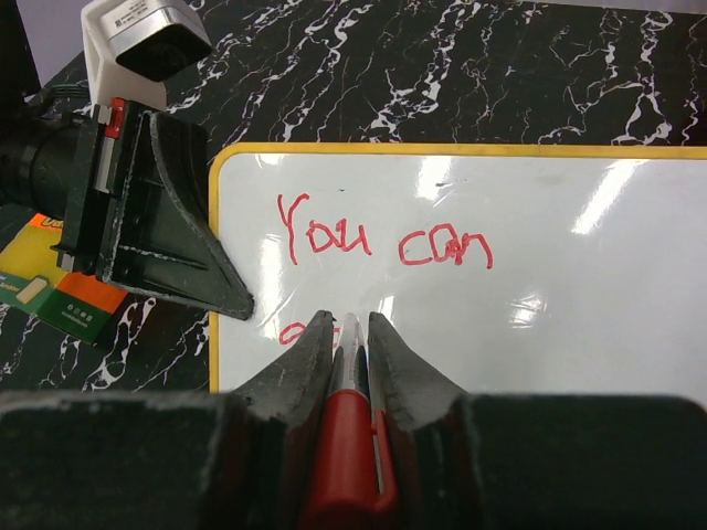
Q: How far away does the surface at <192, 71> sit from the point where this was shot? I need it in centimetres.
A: Approx. 55.4 centimetres.
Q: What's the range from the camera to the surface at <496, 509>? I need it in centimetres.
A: Approx. 3.0 centimetres.
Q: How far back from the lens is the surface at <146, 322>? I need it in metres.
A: Approx. 0.371 metres.
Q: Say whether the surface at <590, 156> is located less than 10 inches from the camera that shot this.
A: Yes.
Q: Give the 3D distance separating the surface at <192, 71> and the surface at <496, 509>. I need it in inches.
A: Approx. 24.9 inches.
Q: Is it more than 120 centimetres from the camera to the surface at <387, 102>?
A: No.
